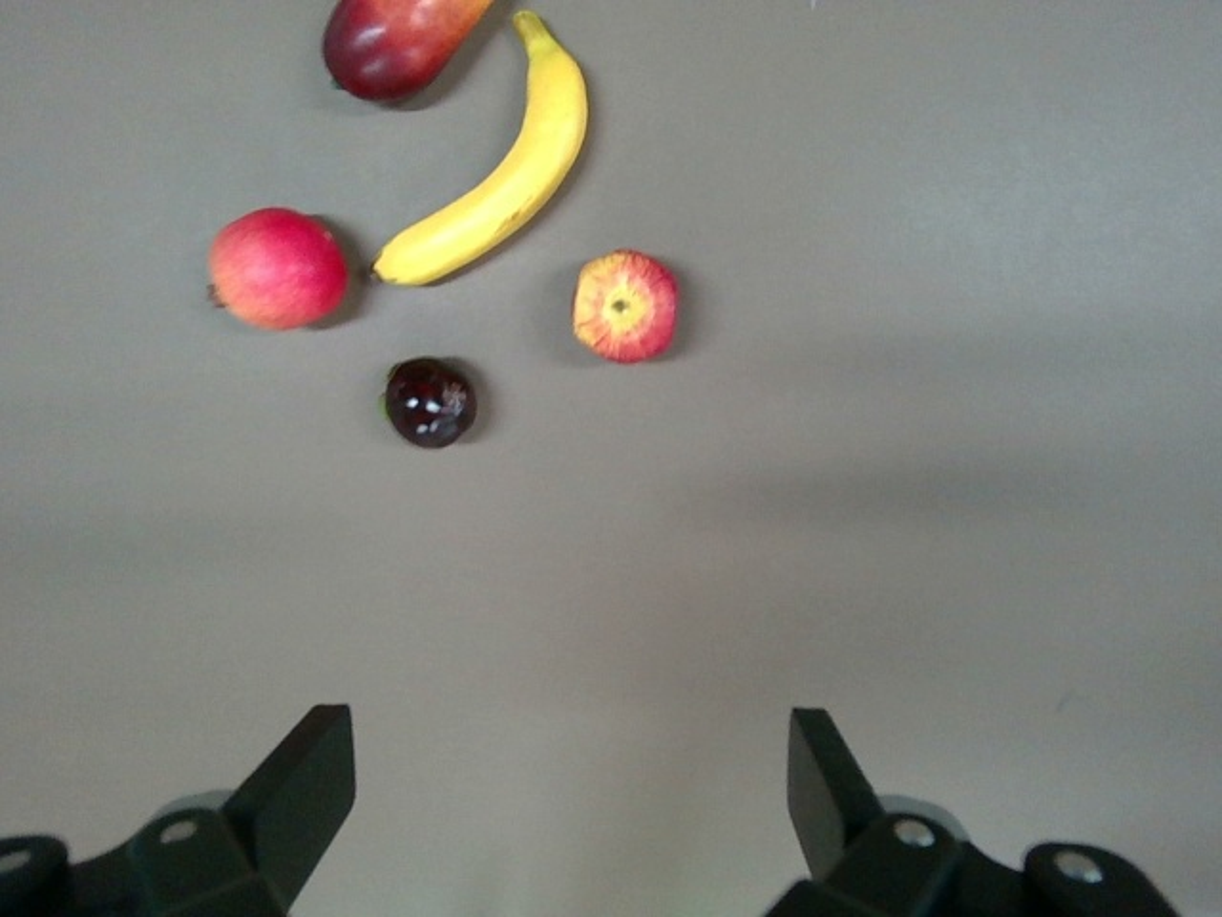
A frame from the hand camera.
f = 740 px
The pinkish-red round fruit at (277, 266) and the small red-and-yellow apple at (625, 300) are 0.212 m apart.
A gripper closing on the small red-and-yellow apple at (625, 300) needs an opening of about 0.062 m.
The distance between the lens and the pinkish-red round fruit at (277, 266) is 0.447 m.
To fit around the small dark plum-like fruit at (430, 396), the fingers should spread 0.060 m.
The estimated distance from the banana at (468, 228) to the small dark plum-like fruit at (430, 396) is 0.108 m.
